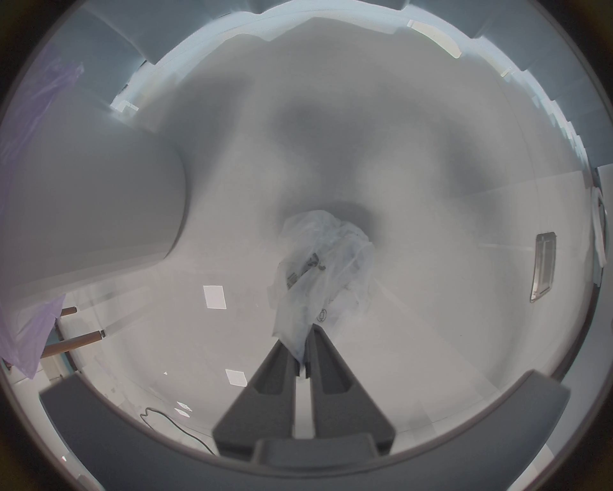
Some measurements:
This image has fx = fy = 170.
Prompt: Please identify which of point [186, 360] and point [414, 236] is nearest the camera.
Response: Point [414, 236]

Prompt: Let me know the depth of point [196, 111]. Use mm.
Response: 155 mm

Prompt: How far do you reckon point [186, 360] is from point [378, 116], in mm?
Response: 414 mm

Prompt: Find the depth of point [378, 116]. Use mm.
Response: 145 mm

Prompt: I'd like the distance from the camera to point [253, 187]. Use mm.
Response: 155 mm

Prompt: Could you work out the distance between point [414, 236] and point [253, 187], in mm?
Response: 172 mm

